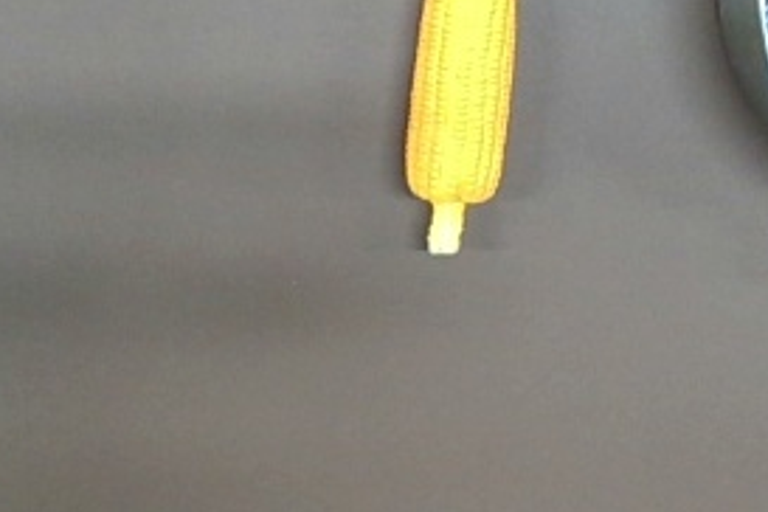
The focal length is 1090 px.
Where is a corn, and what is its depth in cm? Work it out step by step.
Position in the image: (462, 77)
Opposite edges: (416, 45), (514, 56)
Span in the image = sqrt((514 - 416)**2 + (56 - 45)**2) = 99 px
Real span ~ 4.9 cm
Distance from the camera = focal length * real span / span in the image = 1090 * 4.9 / 99 = 53.9 cm
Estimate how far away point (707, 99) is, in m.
0.581
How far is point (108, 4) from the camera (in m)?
0.578
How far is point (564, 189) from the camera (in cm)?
59.3
